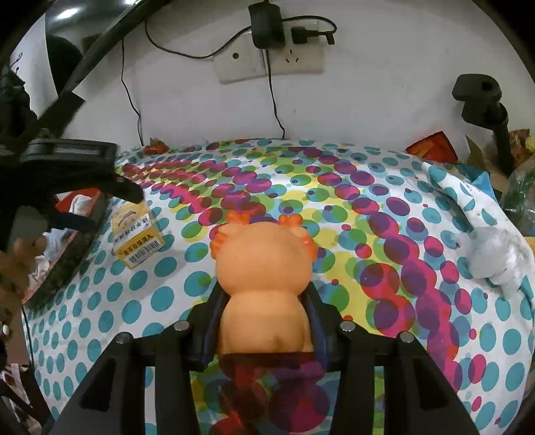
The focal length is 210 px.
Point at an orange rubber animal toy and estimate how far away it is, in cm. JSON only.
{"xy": [264, 262], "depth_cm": 9.1}
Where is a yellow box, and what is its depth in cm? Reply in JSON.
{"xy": [136, 236], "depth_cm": 17.1}
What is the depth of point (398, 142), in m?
0.246
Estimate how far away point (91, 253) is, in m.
0.215
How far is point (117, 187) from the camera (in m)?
0.136
